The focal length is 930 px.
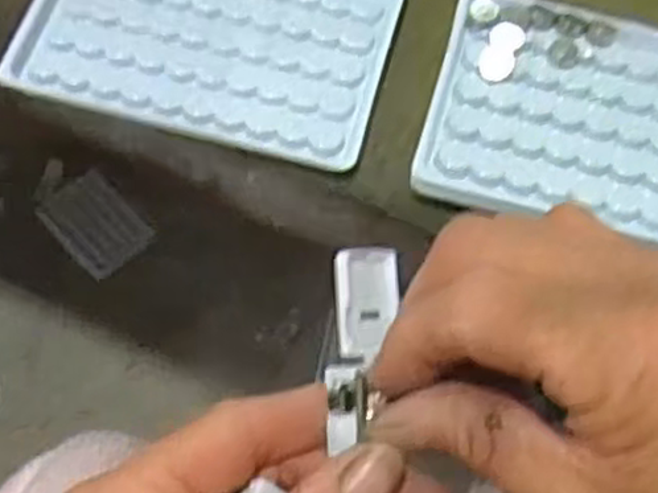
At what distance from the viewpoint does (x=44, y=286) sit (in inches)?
43.40

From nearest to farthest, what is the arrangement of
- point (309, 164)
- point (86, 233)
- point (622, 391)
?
point (622, 391) → point (309, 164) → point (86, 233)

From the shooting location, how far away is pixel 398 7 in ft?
1.189

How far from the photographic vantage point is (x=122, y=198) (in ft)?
3.670

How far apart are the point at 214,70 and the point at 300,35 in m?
0.037

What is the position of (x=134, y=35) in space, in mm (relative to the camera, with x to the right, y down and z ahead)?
(-72, -78, 347)

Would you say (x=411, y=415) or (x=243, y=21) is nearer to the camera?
(x=411, y=415)

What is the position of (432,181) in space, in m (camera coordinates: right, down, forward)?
(0.035, -0.022, 0.318)

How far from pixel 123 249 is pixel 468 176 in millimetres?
835

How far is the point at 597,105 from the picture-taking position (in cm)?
34.2

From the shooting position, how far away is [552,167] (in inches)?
12.87

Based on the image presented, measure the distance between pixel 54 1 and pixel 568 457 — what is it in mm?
252

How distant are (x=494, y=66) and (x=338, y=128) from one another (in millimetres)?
61

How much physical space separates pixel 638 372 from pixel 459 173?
15.0 cm

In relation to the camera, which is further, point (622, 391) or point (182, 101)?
point (182, 101)

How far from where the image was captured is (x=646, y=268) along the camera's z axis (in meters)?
0.208

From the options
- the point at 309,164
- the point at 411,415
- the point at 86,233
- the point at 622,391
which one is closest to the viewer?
the point at 622,391

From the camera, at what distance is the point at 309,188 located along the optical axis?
0.332 metres

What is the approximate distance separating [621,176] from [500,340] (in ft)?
0.488

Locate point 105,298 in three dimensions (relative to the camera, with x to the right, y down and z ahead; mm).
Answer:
(-264, 61, 1091)

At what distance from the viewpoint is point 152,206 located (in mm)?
1113

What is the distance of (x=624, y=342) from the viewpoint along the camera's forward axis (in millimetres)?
183
